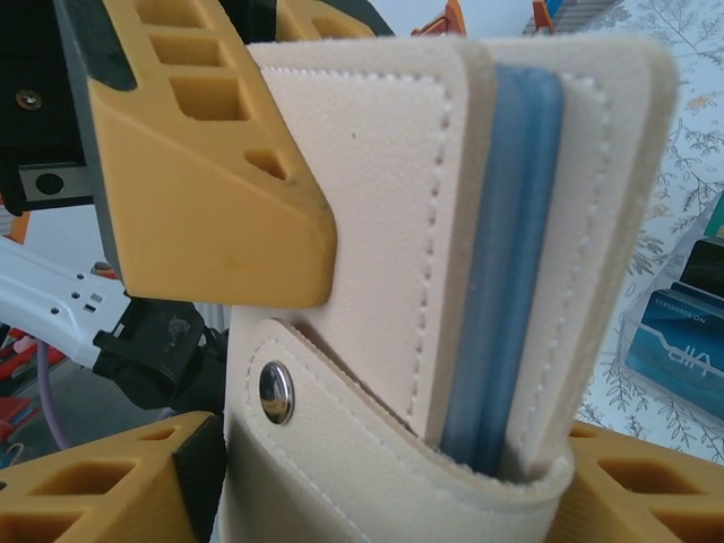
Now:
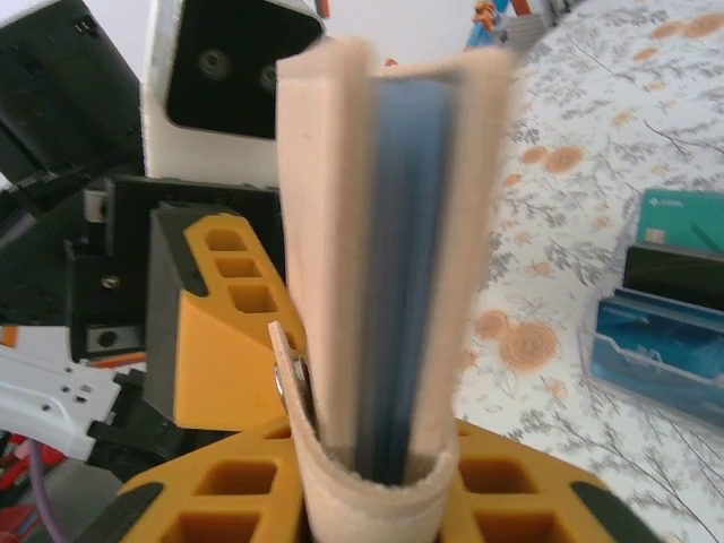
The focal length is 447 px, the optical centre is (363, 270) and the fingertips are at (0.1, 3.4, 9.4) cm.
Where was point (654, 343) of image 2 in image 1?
[705, 344]
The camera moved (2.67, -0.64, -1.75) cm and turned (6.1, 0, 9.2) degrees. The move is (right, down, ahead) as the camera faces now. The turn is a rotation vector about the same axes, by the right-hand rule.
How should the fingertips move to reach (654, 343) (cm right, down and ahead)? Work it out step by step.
In image 1: (705, 344)
Lens distortion: small
Without the rotation = (705, 344) rotated by (-6.1, 0, -9.2) degrees = (722, 336)
Parallax in x = 722 - 654 = 68 px
Pixels from centre = 722 - 363 = 359 px
Depth = (focal length * move right - pixels from centre * move ahead) / parallax = (447 * 2.67 - 359 * (-1.75)) / 68 = (1193.49 - (-628.25)) / 68 = 1821.74 / 68 = 26.8 cm
Right of the camera ~ 17.7 cm
Down from the camera ~ 4.4 cm
From the fingertips = (right, down, depth) - fingertips = (17.7, 4.4, 26.8) - (0.1, 3.4, 9.4) = (17.6, 1.0, 17.4) cm
Between the fingers? no
